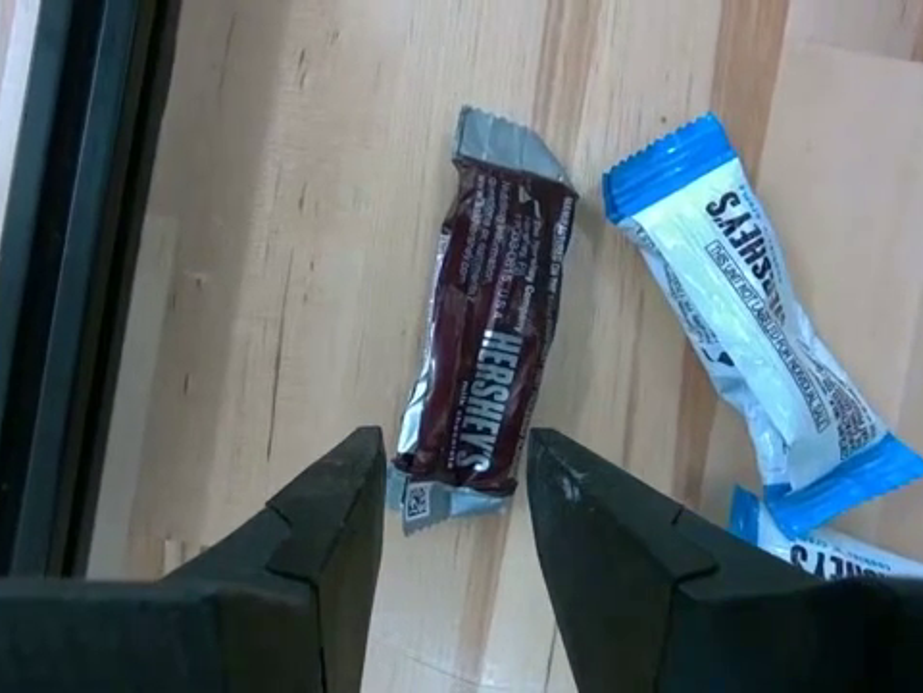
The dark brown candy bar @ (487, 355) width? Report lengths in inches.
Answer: Around 1.1 inches, I'd say.
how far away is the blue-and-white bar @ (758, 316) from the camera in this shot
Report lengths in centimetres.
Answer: Estimated at 12.5 centimetres.
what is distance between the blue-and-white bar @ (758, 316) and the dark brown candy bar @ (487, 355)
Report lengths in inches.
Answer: ~2.2 inches
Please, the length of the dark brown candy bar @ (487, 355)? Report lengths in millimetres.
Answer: I'd guess 87 millimetres.
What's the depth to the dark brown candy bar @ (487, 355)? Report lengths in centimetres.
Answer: The dark brown candy bar @ (487, 355) sits about 13.3 centimetres away.
